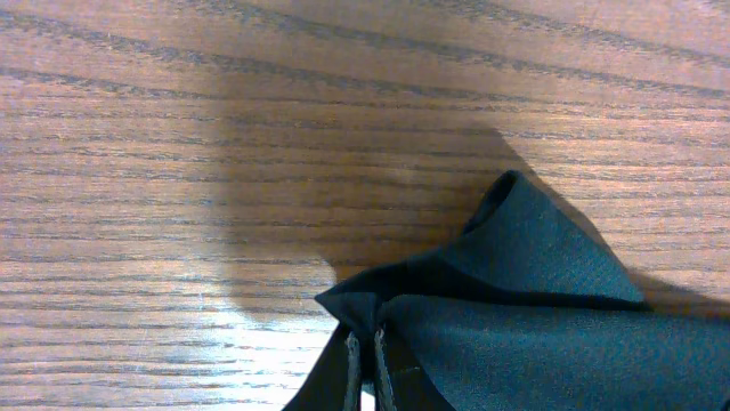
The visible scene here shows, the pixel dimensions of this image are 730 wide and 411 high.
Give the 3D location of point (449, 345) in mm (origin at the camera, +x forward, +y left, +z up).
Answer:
(123, -27, -46)

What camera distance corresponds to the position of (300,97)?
112 millimetres

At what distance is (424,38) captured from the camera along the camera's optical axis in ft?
0.372

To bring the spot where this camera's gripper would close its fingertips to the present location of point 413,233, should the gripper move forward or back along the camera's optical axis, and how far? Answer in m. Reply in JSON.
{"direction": "forward", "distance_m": 0.025}

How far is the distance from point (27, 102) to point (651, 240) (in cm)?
20.3

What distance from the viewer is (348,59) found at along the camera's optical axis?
0.369 ft

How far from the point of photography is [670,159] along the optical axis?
124 mm

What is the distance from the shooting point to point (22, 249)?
11.1 centimetres

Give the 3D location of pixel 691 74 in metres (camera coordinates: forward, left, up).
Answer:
(0.121, -0.107, 0.043)

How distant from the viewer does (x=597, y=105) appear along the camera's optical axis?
0.393 ft

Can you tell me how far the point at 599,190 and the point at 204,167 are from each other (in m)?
0.128

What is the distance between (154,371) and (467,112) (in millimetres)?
130

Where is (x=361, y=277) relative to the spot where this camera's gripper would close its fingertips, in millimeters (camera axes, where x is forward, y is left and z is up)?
(25, 1, 11)

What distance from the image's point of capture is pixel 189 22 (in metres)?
0.108

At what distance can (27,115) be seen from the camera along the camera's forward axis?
107mm

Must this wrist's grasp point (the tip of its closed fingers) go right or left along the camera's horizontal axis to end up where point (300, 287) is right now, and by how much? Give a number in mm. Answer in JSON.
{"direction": "left", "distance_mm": 21}

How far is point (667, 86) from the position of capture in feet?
0.397

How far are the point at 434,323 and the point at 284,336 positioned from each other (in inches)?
1.93

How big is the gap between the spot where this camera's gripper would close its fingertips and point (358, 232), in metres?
0.035

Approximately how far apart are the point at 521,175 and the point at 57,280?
5.86 inches

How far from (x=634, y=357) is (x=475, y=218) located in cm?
7.8

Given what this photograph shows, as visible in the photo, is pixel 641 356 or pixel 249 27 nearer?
pixel 249 27

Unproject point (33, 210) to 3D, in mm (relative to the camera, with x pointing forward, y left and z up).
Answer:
(110, 101, -1)
